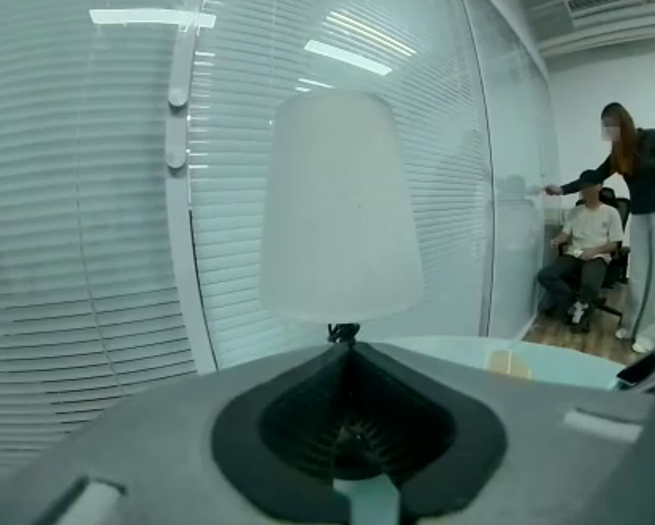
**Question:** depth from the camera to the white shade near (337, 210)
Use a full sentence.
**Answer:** In this image, the depth of the white shade near (337, 210) is roughly 155 mm.

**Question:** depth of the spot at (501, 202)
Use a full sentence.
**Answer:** In this image, the depth of the spot at (501, 202) is roughly 922 mm.

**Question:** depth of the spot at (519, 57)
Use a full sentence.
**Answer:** In this image, the depth of the spot at (519, 57) is roughly 1032 mm.

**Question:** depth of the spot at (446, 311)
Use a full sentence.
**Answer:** In this image, the depth of the spot at (446, 311) is roughly 767 mm.

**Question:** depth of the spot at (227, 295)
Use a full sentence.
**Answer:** In this image, the depth of the spot at (227, 295) is roughly 403 mm.

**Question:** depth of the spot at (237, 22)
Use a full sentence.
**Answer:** In this image, the depth of the spot at (237, 22) is roughly 304 mm.

